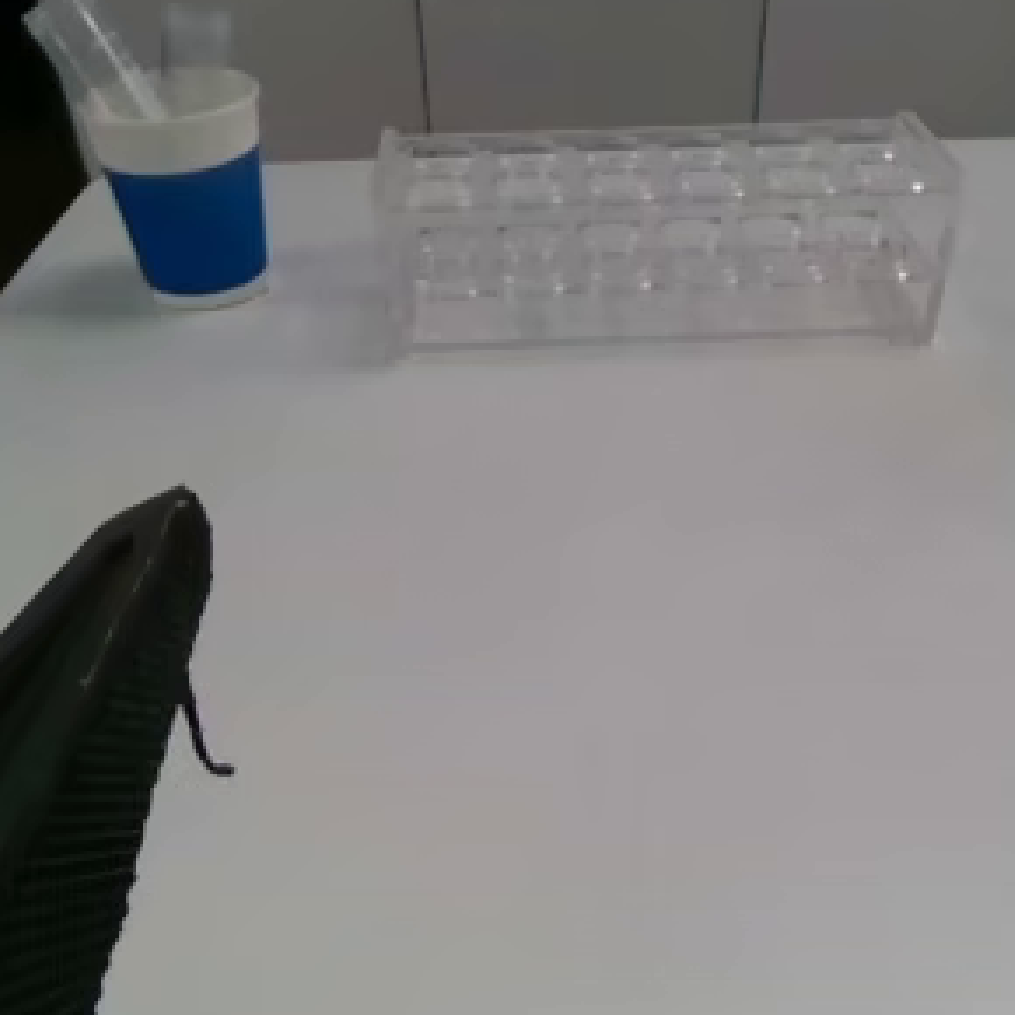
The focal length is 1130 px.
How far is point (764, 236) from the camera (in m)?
0.473
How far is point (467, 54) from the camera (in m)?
1.328
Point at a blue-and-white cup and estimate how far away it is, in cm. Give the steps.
Position in the image: (183, 169)
Endpoints: (162, 86), (247, 297)
Span in pixels = sqrt((247 - 162)^2 + (297 - 86)^2) = 227 px
Real span ≈ 10.2 cm
Depth = focal length * real span / span in pixels = 1130 * 10.2 / 227 = 50.8 cm
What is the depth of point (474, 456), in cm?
43.2
